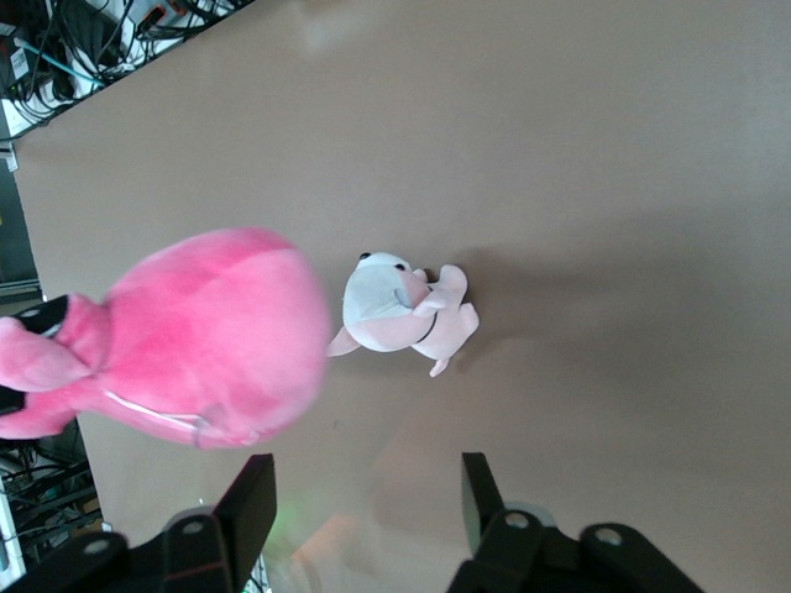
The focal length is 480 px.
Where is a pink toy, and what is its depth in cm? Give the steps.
Position in the image: (195, 382)
Edges: (164, 250), (164, 437)
Apparent size = 437 − 250 = 187 px
Actual size ≈ 13.3 cm
Depth = focal length × actual size ÷ apparent size = 480 × 13.3 ÷ 187 = 34.1 cm
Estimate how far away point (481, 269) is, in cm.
61.6
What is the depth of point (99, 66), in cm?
99.6
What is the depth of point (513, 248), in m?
0.587
